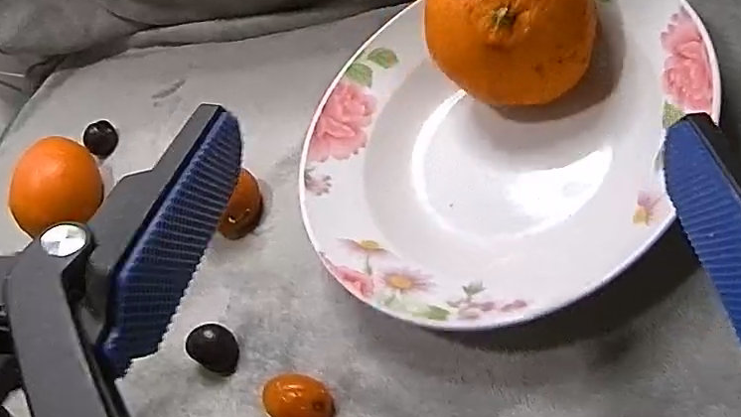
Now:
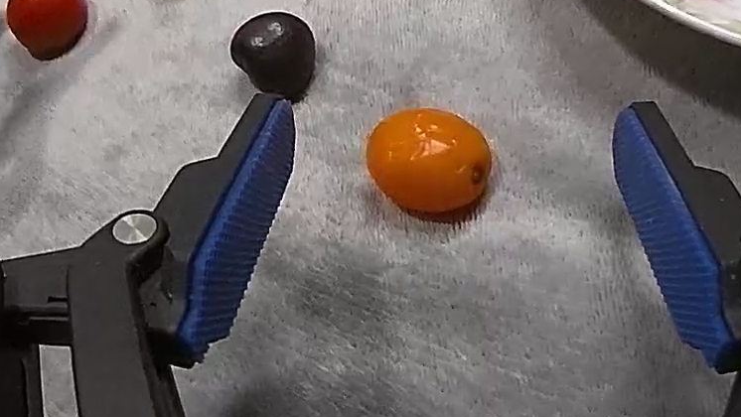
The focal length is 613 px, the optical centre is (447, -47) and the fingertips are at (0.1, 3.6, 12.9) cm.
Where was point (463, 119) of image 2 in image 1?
[307, 377]
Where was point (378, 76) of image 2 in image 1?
[271, 352]
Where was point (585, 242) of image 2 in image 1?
out of view
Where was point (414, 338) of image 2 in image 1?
out of view
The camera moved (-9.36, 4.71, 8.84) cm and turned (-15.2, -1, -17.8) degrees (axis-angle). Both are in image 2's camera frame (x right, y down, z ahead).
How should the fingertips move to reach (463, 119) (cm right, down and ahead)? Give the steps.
Same point in image 1: (307, 377)
Lens distortion: too large to triangulate
Estimated depth: about 13.6 cm
Right of the camera = (x - centre x) * depth / focal length = (463 - 447) * 13.6 / 613 = 0.4 cm
Down from the camera = (y - centre y) * depth / focal length = (119 - (-47)) * 13.6 / 613 = 3.7 cm
Offset = (right, down, depth) - fingertips = (0.4, 3.7, 13.6) - (0.1, 3.6, 12.9) = (0.3, 0.1, 0.7) cm
Is that point where the fingertips would close? maybe
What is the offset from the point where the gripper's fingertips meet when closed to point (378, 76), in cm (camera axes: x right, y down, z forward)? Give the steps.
Same point in image 1: (271, 352)
Lens distortion: too large to triangulate
Estimated depth: about 16.3 cm
Right of the camera = (x - centre x) * depth / focal length = (378 - 447) * 16.3 / 613 = -1.8 cm
Down from the camera = (y - centre y) * depth / focal length = (76 - (-47)) * 16.3 / 613 = 3.3 cm
Offset = (right, down, depth) - fingertips = (-1.8, 3.3, 16.3) - (0.1, 3.6, 12.9) = (-1.9, -0.3, 3.4) cm
Is that point where the fingertips would close? no
